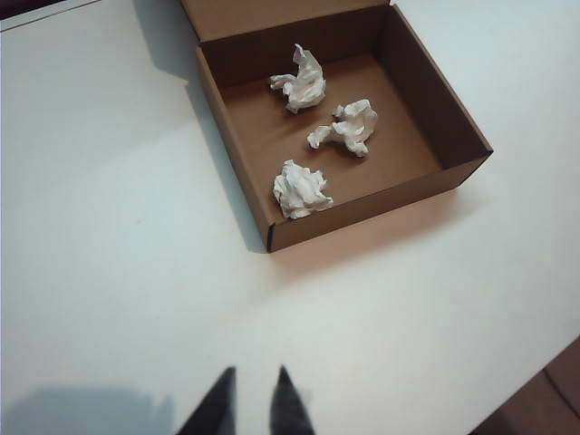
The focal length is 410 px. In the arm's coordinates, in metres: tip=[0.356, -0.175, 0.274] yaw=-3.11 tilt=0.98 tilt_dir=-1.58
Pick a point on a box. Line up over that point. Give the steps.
Box: at (426, 145)
Spot straight below the gripper: (262, 416)
Gap right in the image ~ 0.152 m
Gap up in the image ~ 0.251 m
Image right, in the arm's axes = (cos(yaw), sin(yaw)) = (cos(-3.11), sin(-3.11)) = (-1.000, -0.032)
Image up, in the arm's axes = (-sin(yaw), cos(yaw)) = (0.032, -1.000)
Move = gap right * image right + gap up * image up = 0.152 * (-1.000, -0.032) + 0.251 * (0.032, -1.000) = (-0.144, -0.256) m
Target = tip + move = (0.356, -0.175) + (-0.144, -0.256) = (0.212, -0.431) m
Distance to move = sqrt((-0.144)**2 + (-0.256)**2) = 0.294 m
Lined up already (within 0.02 m)? 0.294 >= 0.02, so no
